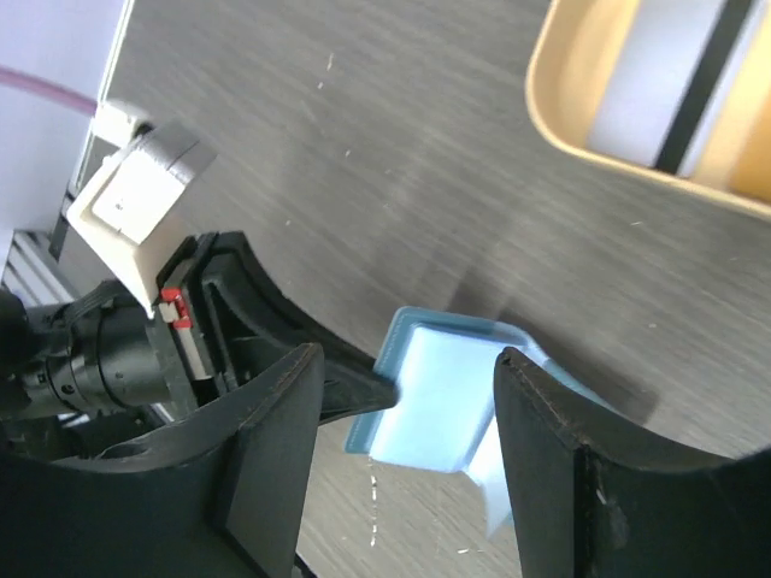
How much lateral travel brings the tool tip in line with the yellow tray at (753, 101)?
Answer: right: 16.0 cm
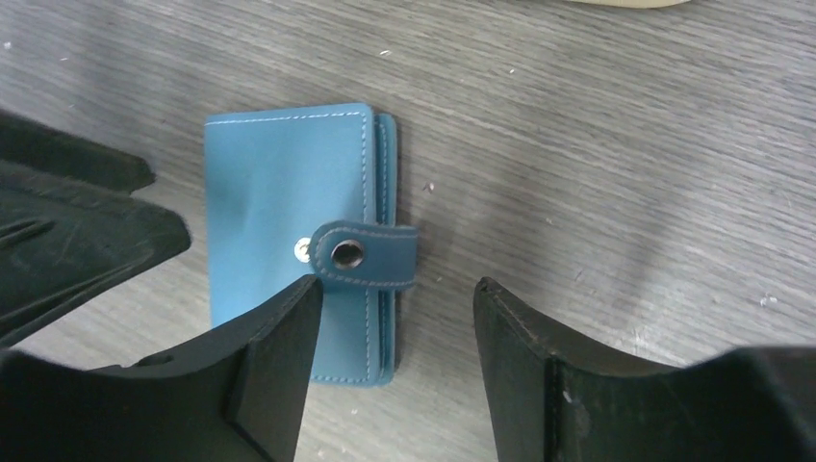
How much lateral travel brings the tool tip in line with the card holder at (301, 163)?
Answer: left: 3.4 cm
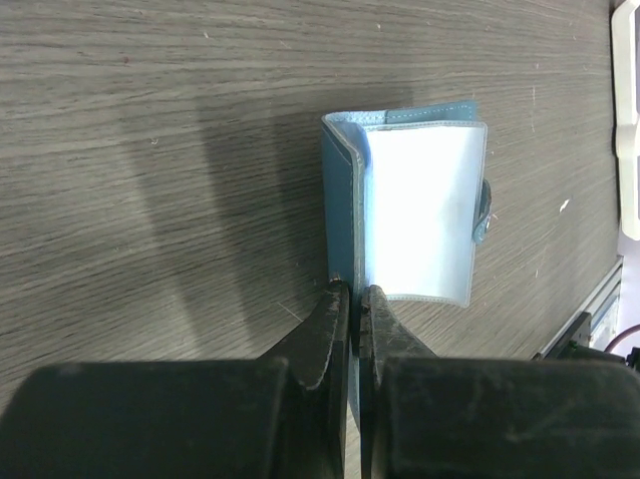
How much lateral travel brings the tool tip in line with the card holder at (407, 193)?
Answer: right: 2.6 cm
